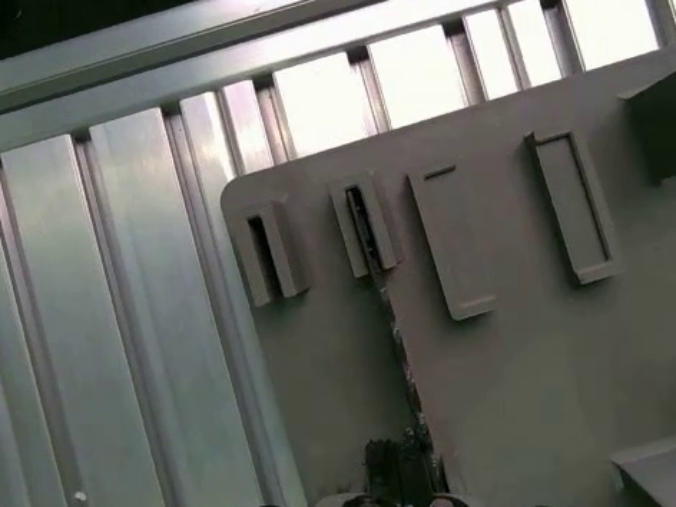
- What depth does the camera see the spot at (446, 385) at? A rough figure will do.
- approximately 22 cm
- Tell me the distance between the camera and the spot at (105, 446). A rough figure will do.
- approximately 24 cm
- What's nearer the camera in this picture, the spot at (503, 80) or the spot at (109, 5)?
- the spot at (503, 80)
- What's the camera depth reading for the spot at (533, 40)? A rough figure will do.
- approximately 22 cm
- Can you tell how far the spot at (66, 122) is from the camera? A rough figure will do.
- approximately 23 cm
